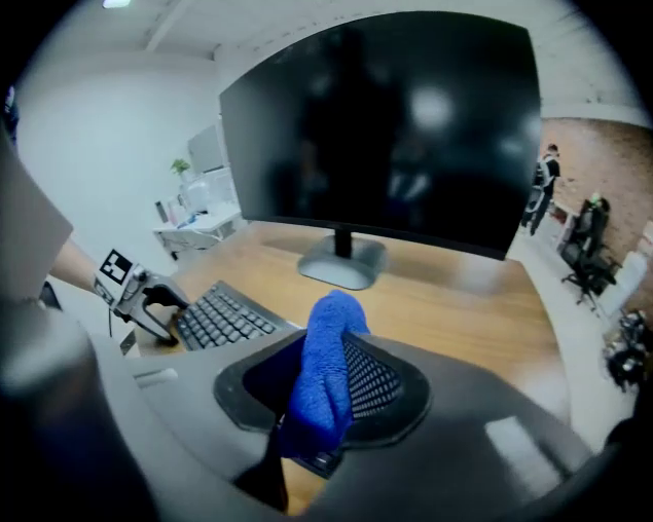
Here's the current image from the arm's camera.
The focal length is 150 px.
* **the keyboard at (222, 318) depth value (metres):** 0.233
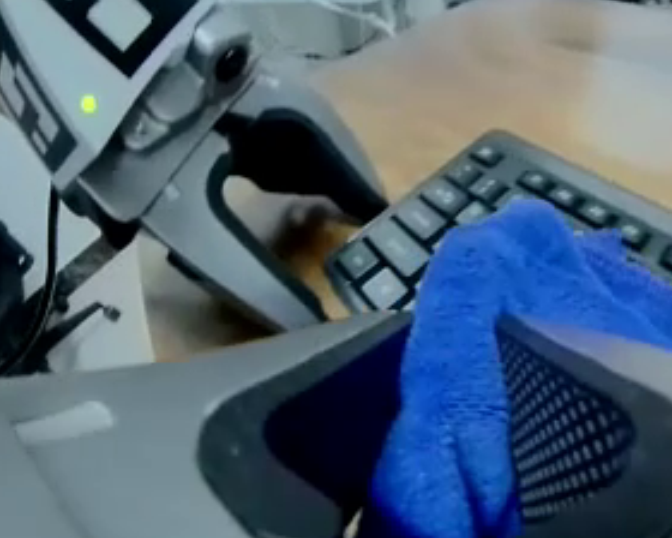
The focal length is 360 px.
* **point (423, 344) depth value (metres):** 0.108
